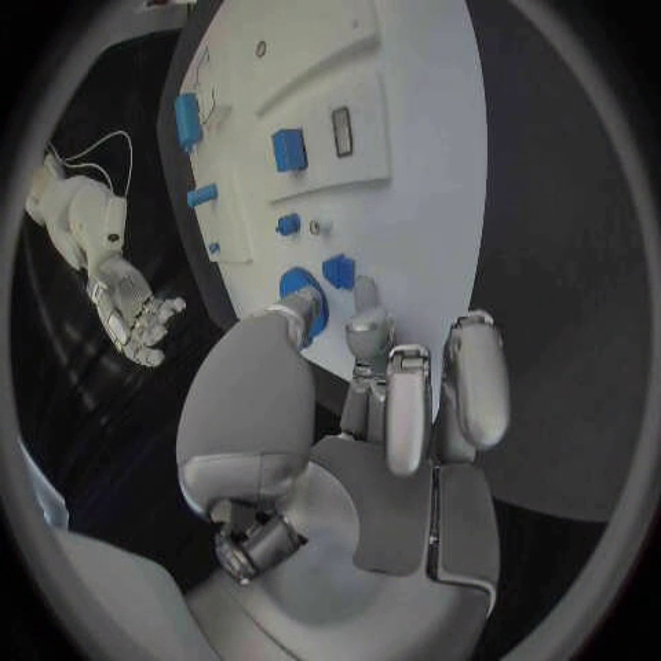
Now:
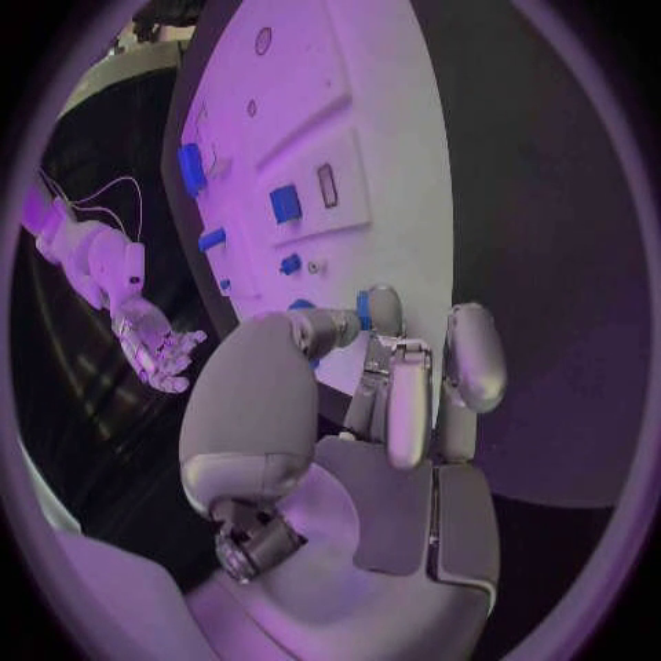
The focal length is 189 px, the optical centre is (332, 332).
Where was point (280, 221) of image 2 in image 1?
[281, 169]
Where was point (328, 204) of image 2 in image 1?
[341, 153]
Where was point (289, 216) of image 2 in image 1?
[292, 166]
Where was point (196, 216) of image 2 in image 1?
[187, 172]
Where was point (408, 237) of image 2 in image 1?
[432, 201]
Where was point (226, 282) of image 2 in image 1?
[215, 246]
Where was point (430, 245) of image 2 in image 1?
[457, 214]
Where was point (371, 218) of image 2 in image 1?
[390, 173]
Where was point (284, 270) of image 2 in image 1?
[281, 230]
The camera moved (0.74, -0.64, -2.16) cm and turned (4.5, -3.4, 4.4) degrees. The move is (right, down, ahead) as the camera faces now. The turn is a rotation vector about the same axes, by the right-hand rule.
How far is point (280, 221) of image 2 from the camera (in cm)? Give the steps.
Same point in image 1: (281, 169)
Lens distortion: too large to triangulate
Estimated depth ≈ 13.1 cm
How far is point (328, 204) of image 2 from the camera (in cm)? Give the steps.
Same point in image 1: (341, 153)
Lens distortion: too large to triangulate
Estimated depth ≈ 12.1 cm
